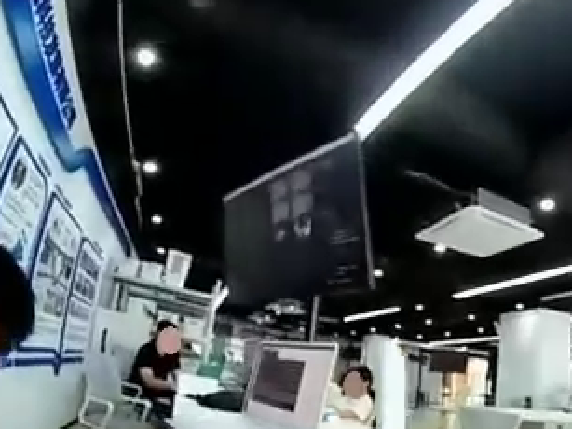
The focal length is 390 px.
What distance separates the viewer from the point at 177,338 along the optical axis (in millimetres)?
3256

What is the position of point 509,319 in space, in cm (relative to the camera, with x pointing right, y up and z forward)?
(334.1, -156.2, 507.7)

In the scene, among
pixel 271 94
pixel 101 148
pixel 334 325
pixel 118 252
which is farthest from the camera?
pixel 334 325

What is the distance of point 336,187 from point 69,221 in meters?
2.768

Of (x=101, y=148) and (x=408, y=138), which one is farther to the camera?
(x=101, y=148)

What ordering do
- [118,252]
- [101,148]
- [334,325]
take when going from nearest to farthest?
[101,148]
[118,252]
[334,325]

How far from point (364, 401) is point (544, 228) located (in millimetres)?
2586

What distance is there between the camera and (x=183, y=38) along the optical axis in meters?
2.427

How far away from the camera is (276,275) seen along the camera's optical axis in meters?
1.007

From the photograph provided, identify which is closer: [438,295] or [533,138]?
[533,138]

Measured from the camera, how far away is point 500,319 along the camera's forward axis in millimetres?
5373

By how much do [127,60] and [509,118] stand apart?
2.820m

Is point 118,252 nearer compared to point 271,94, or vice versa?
point 271,94

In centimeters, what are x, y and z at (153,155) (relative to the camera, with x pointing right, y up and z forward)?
(-135.4, 60.9, 379.8)

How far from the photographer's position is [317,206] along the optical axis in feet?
3.017

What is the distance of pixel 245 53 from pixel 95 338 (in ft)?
11.217

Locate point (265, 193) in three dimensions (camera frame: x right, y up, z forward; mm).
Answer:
(-59, 60, 1103)

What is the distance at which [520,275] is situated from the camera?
4.318 metres

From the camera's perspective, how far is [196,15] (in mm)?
2247

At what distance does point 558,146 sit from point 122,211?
461.9 centimetres

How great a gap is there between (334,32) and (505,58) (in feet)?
3.430

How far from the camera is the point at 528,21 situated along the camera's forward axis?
1.708 meters

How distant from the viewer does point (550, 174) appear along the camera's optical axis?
2712 mm
